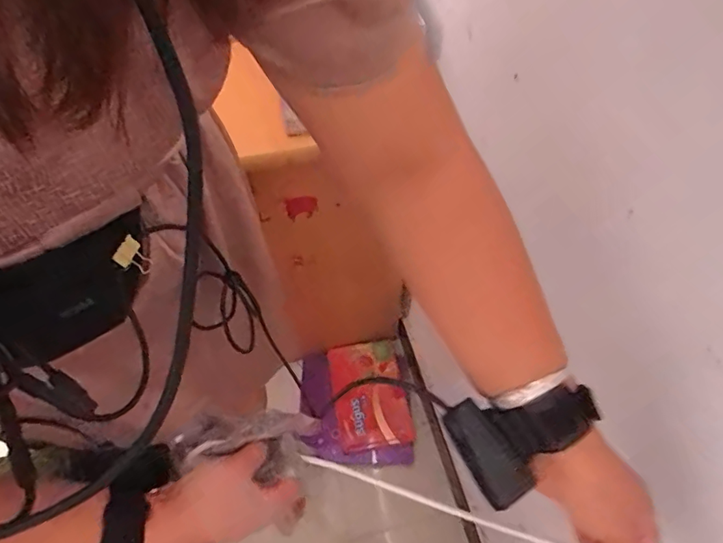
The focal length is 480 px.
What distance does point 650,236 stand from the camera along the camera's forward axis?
1.271ft

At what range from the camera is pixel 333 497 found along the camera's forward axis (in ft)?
5.127

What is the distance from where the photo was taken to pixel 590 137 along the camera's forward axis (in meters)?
0.375

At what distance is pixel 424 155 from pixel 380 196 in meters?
0.043

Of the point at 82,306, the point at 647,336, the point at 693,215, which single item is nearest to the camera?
the point at 693,215

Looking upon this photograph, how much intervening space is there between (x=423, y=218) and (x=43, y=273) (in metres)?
0.279

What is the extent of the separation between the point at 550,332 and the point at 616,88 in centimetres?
16.7

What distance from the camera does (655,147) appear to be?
0.321 m

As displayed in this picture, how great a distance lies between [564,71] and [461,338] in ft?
0.690

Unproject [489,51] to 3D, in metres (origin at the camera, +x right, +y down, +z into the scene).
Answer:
(0.110, -0.188, 0.409)

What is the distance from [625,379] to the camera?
0.494m

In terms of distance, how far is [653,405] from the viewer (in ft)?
1.568

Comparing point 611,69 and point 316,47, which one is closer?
point 316,47

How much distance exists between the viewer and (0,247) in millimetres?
249

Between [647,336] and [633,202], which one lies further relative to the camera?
[647,336]

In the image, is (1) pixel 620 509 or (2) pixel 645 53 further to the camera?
(1) pixel 620 509

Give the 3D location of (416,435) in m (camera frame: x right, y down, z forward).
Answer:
(0.129, 0.384, 1.121)

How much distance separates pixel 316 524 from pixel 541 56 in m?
1.517

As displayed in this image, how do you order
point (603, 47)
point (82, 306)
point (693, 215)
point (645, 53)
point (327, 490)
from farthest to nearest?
point (327, 490)
point (82, 306)
point (693, 215)
point (603, 47)
point (645, 53)

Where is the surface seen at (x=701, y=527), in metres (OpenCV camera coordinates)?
(0.331, 0.249, 0.467)

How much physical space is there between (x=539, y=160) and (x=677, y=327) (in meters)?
0.191

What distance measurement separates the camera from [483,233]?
32.7 cm

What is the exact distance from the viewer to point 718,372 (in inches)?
16.09
